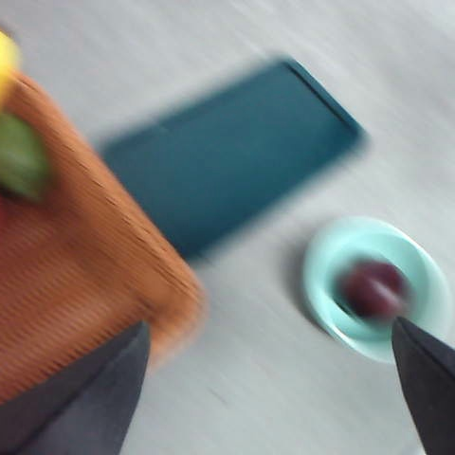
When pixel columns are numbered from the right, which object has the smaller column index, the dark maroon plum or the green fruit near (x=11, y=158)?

the dark maroon plum

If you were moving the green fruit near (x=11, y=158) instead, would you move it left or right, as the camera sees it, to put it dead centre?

right

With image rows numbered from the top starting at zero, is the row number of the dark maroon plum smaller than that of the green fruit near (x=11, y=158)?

no

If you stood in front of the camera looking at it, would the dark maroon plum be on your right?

no

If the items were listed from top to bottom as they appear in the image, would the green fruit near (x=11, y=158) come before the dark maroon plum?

yes

